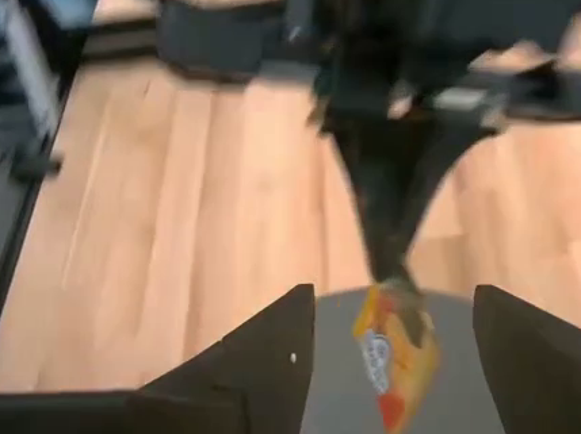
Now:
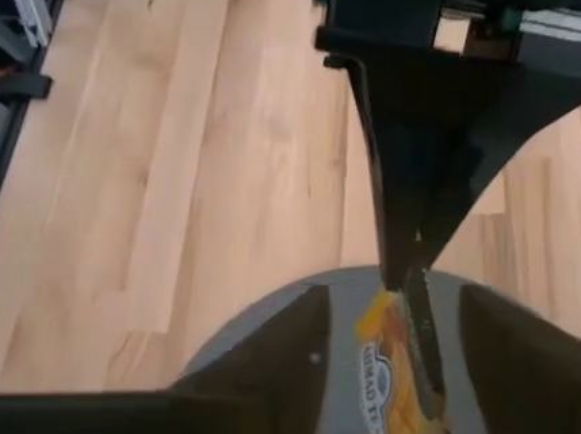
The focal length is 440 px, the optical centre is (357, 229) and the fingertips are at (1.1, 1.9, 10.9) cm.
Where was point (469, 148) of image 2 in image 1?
[417, 178]
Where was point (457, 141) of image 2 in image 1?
[409, 175]
